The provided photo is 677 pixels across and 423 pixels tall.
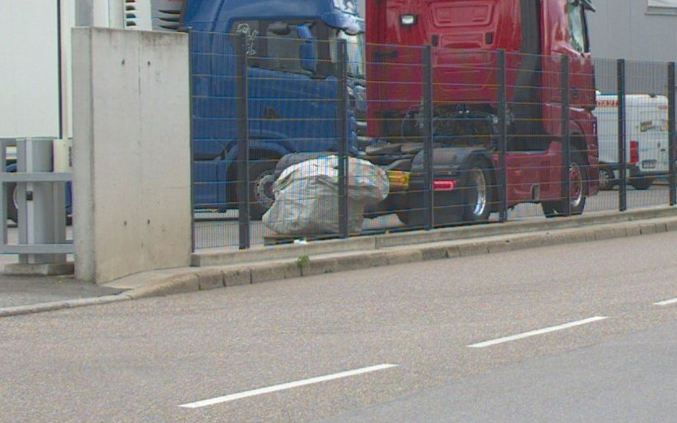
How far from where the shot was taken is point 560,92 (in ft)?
122

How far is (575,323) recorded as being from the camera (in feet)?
71.3

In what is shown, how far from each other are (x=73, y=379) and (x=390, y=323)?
5.15 m

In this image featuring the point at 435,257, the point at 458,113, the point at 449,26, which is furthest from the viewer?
the point at 449,26

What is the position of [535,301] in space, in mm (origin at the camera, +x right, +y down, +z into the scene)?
(1679, 762, 23978)

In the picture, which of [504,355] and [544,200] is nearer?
[504,355]

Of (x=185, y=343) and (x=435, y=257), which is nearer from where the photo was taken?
(x=185, y=343)

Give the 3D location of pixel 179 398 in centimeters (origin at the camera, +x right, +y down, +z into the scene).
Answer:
(-89, 104, 1581)

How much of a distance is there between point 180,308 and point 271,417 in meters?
7.87

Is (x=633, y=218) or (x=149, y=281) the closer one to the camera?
(x=149, y=281)

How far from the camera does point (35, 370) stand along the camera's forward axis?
17.2m

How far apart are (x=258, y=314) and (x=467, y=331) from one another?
204cm

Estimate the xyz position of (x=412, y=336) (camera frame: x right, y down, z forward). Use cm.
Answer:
(54, 90, 2041)

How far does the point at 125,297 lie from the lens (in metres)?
23.3

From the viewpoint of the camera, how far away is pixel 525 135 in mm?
34090

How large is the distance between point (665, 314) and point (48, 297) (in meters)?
5.01

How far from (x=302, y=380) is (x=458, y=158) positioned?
1510cm

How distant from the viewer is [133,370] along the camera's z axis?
1740cm

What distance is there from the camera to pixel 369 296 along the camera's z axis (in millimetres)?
24280

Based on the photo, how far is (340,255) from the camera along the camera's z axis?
2816 cm

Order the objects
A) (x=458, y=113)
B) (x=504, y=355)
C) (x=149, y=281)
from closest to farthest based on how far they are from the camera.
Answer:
(x=504, y=355), (x=149, y=281), (x=458, y=113)

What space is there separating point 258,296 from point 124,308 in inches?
64.5

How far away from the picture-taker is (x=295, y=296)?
24159mm
